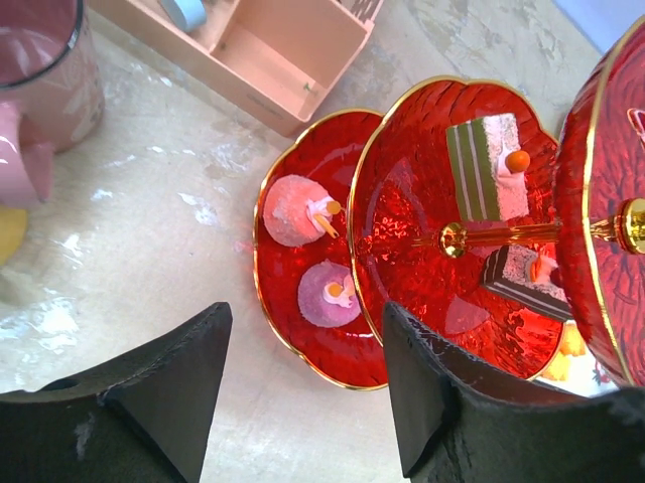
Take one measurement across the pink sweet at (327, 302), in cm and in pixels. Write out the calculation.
Physical size ≈ 5.3 cm
Edges: (317, 265), (335, 327)
Size in the image = √((335 − 317)² + (327 − 265)²) = 65 px
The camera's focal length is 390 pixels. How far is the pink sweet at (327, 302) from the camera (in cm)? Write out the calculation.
Depth = focal length × physical size / size in the image = 390 × 5.3 / 65 = 31.8 cm
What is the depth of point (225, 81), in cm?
29.0
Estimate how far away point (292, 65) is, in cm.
33.8
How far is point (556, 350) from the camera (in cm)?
25.7
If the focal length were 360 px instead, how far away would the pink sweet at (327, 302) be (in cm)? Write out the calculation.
Depth = focal length × physical size / size in the image = 360 × 5.3 / 65 = 29.4 cm
